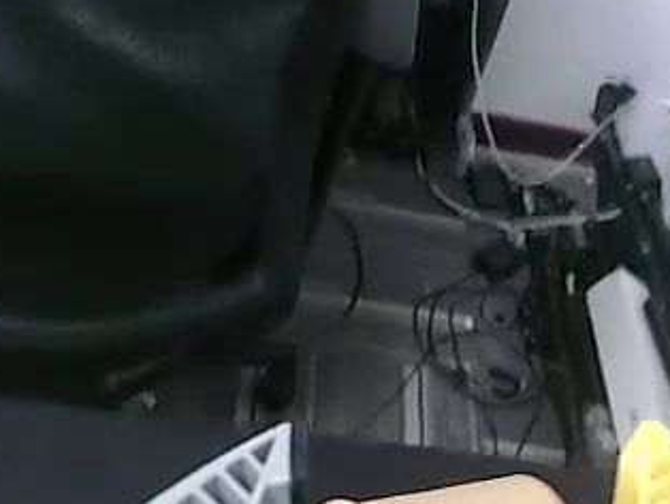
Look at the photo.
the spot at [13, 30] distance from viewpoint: 23 inches
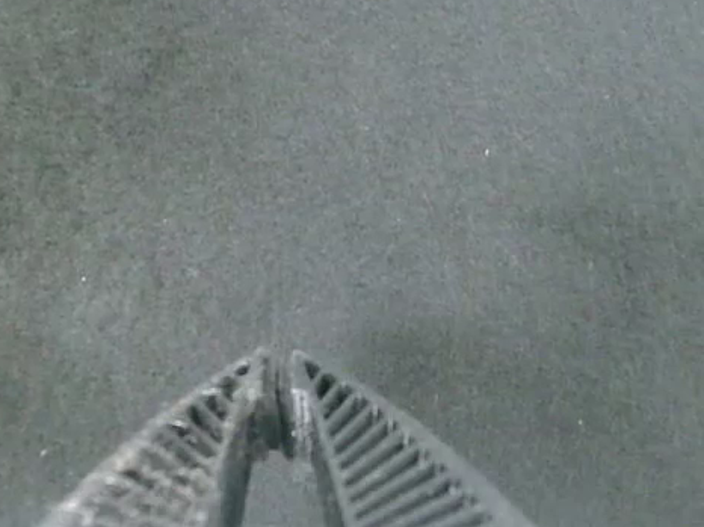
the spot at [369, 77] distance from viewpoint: 8 inches
